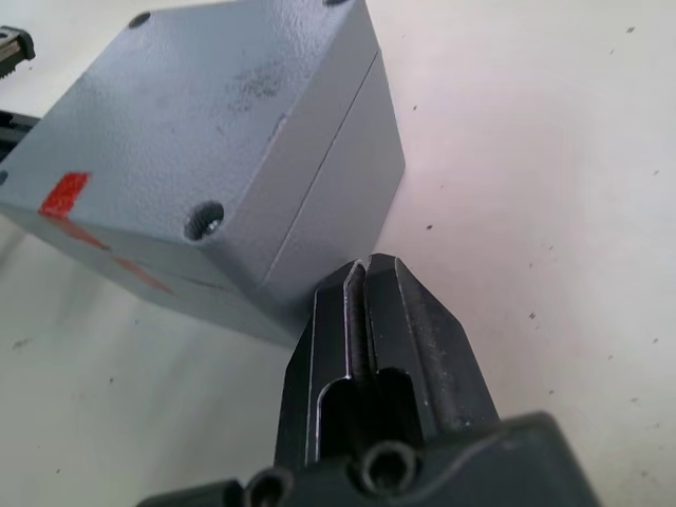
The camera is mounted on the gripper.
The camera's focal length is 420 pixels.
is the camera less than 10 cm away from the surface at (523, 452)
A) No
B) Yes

B

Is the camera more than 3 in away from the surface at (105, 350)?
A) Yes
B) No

A

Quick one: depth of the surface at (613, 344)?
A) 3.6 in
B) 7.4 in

A

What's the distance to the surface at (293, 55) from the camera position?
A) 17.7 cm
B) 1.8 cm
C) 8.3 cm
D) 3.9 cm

C

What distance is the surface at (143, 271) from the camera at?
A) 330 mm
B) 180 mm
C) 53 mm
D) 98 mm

D

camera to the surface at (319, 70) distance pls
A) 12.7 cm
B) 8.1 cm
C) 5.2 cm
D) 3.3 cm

B

